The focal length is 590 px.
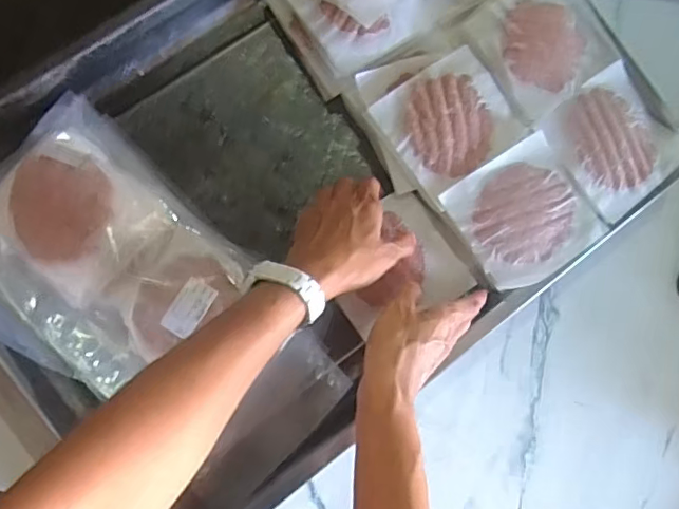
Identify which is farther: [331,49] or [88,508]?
[331,49]

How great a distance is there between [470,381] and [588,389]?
0.371 feet

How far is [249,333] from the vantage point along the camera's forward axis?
34.2 cm

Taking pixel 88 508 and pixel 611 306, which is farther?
pixel 611 306

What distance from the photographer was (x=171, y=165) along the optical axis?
517 millimetres

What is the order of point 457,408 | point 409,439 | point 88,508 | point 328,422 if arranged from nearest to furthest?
point 88,508
point 409,439
point 328,422
point 457,408

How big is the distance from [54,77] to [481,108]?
350 mm

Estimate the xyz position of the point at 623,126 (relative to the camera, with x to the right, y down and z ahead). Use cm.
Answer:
(25.3, -11.4, 51.0)

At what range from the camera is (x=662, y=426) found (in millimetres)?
533

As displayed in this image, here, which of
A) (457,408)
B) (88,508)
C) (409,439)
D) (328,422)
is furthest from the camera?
(457,408)

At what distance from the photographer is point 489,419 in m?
0.521

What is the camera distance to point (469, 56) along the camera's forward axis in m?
0.511

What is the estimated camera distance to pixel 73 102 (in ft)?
1.592

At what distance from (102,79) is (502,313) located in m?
0.390

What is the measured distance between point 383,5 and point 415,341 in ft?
0.964

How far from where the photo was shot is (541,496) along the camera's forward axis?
520 mm

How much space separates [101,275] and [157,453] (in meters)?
0.229

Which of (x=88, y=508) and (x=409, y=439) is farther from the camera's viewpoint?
(x=409, y=439)

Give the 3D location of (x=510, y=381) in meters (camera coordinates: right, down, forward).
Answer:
(0.156, 0.116, 0.526)

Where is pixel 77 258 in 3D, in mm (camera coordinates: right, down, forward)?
(-202, 3, 468)

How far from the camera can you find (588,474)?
1.726 feet

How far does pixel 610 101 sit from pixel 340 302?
0.986ft

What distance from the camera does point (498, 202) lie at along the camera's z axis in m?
0.493
